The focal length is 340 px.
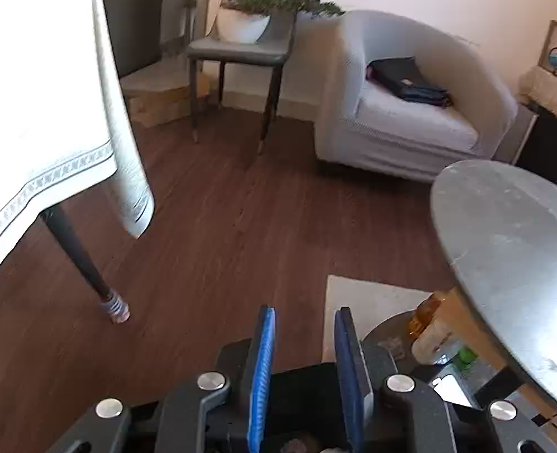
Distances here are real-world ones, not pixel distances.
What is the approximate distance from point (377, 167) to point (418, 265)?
1.322 feet

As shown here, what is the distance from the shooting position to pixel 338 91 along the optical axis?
1.061m

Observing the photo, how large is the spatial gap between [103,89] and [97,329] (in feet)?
1.875

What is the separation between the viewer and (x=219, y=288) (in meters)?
0.878

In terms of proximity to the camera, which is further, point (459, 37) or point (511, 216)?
point (459, 37)

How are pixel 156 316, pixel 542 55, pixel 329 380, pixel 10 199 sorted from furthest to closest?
1. pixel 542 55
2. pixel 156 316
3. pixel 329 380
4. pixel 10 199

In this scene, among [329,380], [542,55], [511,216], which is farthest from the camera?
[542,55]

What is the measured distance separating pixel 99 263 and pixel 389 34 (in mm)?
1462

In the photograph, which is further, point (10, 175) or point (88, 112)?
point (88, 112)

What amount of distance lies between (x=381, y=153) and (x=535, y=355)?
1057 millimetres

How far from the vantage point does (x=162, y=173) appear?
124.8cm

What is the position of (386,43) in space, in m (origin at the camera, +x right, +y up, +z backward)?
(0.474, 0.825, -1.334)

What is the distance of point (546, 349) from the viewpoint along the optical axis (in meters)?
0.207

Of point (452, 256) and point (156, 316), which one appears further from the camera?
point (156, 316)

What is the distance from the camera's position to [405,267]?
102.1 centimetres

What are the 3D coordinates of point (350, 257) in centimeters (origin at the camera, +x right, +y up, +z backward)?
(21.6, -9.4, -102.5)

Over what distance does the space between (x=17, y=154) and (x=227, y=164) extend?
1.063 metres

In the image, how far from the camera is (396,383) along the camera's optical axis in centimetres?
7.8

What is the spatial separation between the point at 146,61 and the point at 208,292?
2.286 metres

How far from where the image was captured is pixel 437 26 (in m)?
1.350

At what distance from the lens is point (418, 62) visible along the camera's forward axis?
4.475 feet

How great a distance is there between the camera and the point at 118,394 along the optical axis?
61.1 centimetres

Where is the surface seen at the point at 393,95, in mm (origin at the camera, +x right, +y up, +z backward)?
(444, 516, -1223)
